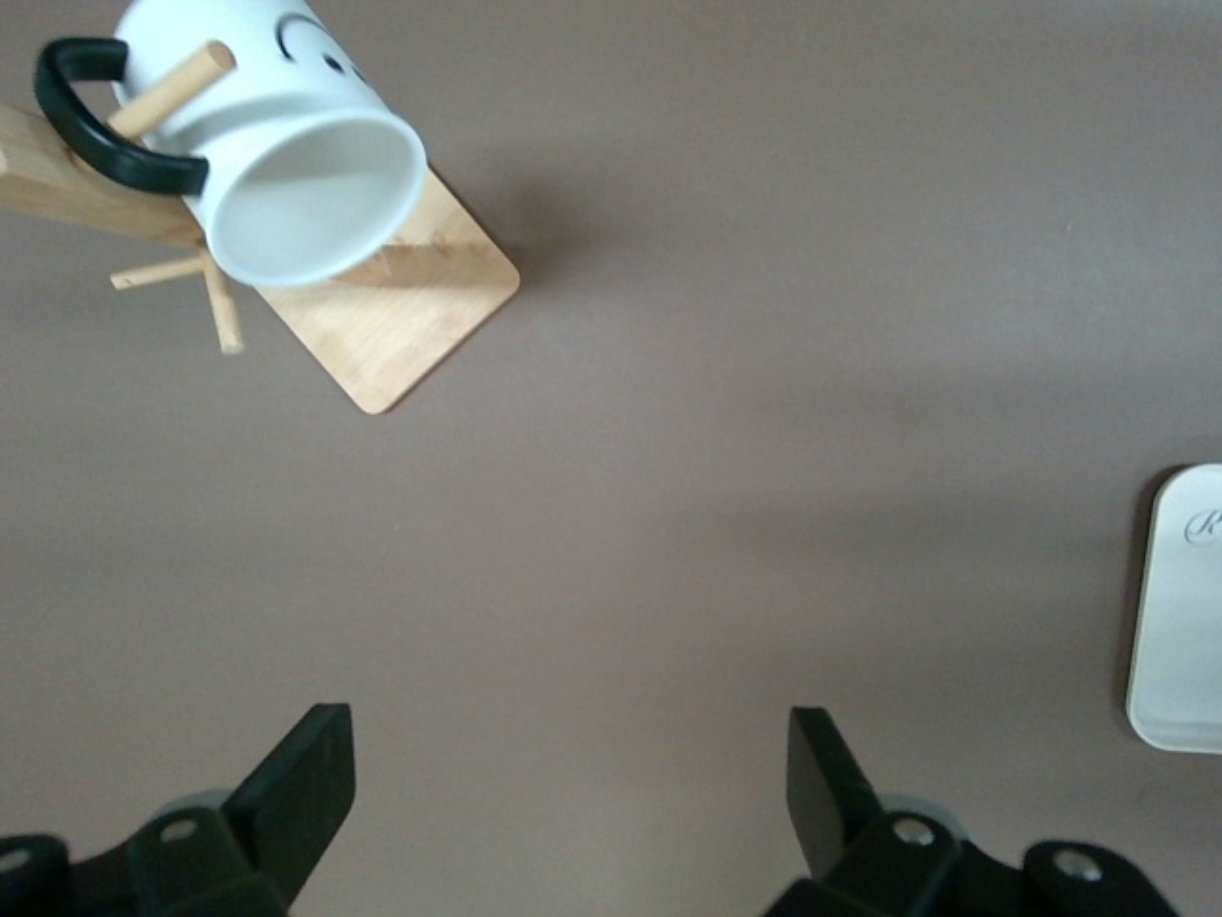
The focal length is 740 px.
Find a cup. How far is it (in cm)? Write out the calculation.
Location: (298, 182)
Opposite edges: (161, 192), (337, 43)
Apparent size = sqrt((337 - 161)**2 + (192 - 43)**2) = 231 px
True size ~ 8.8 cm
Depth = focal length * true size / apparent size = 740 * 8.8 / 231 = 28.2 cm
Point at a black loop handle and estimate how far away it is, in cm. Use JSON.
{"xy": [69, 62], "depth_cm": 23.6}
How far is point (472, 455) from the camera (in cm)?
57.8
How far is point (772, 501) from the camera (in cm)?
56.5
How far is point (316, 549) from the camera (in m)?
0.599
